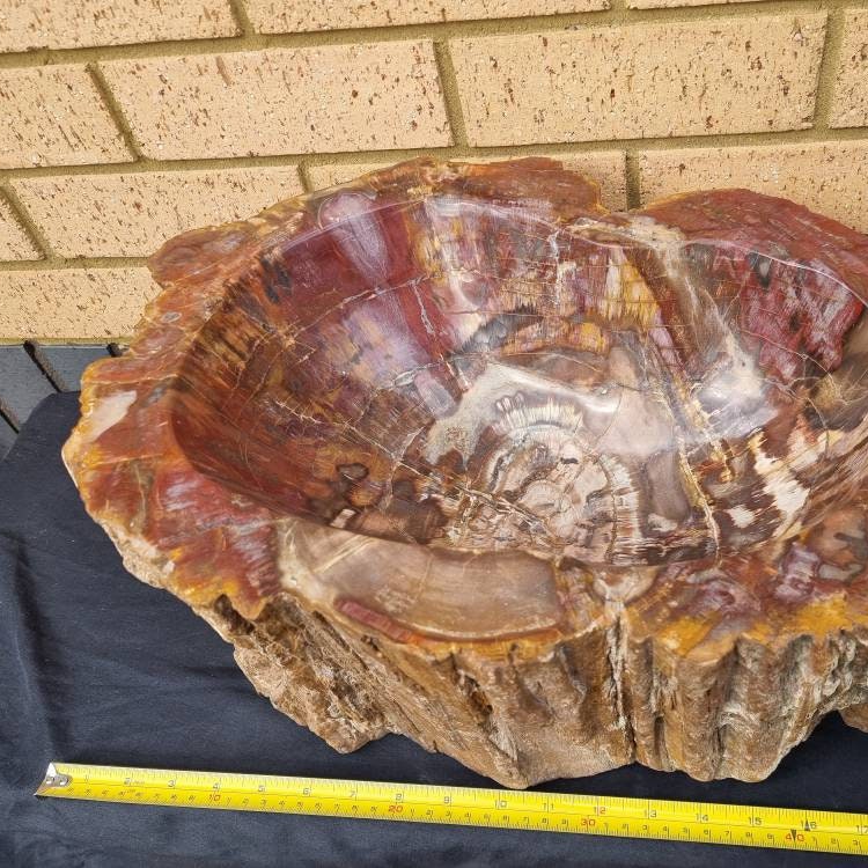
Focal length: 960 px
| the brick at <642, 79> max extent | 0.227 m. |
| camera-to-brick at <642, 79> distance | 0.614 m. |
